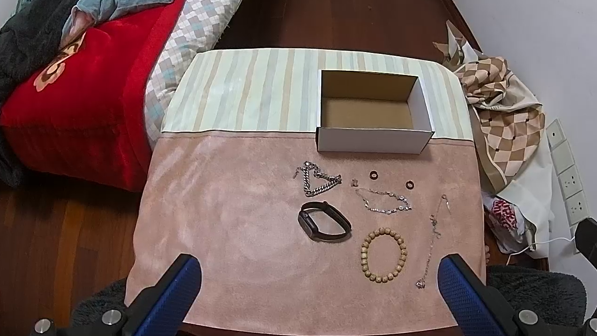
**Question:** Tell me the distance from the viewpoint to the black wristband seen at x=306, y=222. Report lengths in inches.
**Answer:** 16.1 in or so.

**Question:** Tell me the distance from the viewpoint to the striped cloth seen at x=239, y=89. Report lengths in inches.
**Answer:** 20.4 in or so.

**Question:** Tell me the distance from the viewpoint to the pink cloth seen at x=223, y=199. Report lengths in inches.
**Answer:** 16.7 in or so.

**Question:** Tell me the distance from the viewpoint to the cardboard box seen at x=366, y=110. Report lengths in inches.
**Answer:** 19.7 in or so.

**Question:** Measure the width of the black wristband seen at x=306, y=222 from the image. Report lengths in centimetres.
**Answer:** Somewhere near 7.3 cm.

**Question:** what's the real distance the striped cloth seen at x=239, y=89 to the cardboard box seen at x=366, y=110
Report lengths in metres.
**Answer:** 0.242 m or so.

